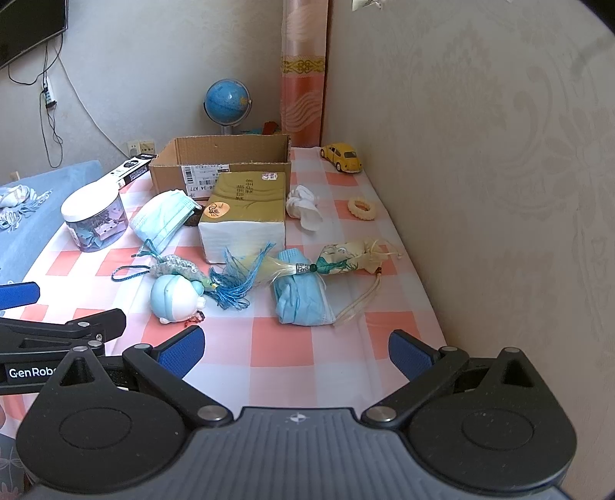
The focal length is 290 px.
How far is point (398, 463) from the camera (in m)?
0.040
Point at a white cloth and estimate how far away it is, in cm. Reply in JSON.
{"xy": [302, 202], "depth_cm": 37.4}
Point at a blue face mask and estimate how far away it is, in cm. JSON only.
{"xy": [167, 210], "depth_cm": 33.9}
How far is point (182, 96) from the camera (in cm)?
115.0
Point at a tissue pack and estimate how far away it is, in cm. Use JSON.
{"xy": [244, 214], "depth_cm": 30.6}
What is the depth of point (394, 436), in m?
0.048
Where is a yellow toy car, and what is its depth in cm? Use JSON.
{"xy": [342, 155], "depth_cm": 52.8}
